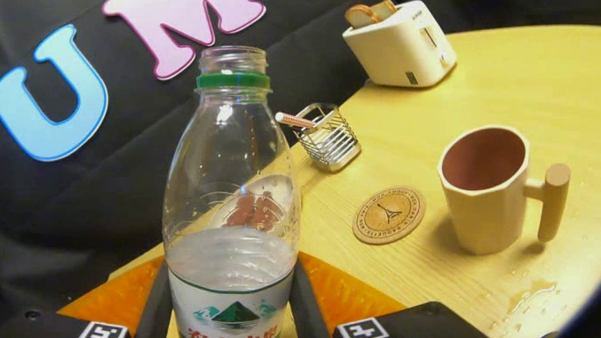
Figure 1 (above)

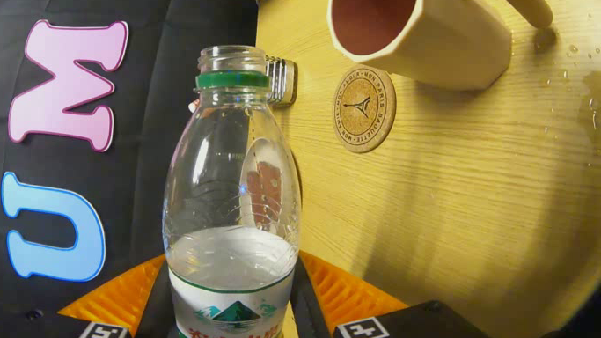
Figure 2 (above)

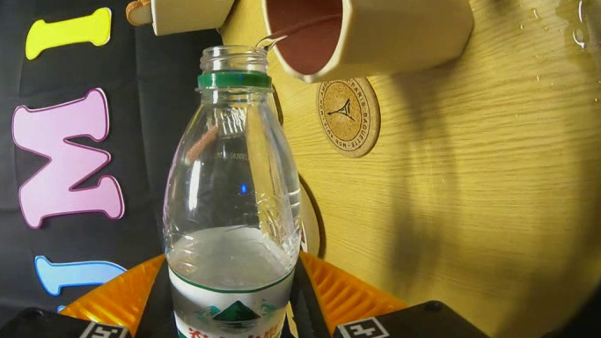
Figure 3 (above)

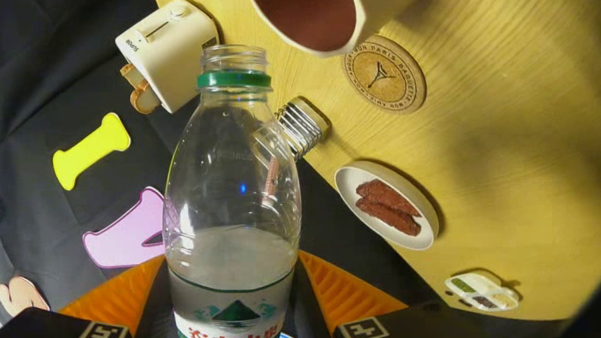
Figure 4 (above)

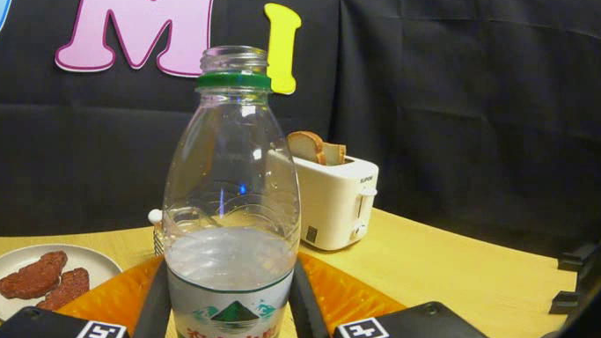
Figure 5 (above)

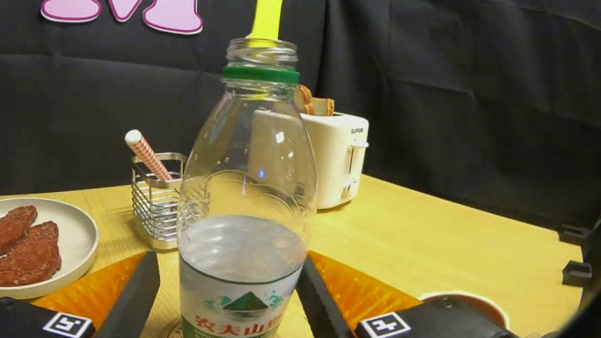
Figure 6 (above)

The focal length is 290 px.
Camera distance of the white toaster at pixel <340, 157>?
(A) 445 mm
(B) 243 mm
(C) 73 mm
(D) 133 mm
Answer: A
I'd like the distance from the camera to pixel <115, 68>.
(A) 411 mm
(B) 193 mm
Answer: A
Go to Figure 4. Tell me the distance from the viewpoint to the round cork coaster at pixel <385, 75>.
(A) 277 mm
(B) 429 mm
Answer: A
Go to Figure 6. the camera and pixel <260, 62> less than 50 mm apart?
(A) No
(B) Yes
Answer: A
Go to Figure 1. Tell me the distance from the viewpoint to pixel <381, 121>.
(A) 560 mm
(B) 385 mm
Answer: A
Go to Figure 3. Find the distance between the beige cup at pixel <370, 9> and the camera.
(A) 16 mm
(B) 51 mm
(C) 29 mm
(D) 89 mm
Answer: D
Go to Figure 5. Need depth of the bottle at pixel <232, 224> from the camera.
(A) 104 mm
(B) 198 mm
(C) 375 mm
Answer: A
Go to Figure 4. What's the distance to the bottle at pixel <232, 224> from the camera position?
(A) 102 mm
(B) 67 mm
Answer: A
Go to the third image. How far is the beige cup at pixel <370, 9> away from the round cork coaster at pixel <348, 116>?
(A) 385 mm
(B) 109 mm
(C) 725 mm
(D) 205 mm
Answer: D
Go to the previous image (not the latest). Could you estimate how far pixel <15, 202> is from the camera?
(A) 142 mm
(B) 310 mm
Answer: B
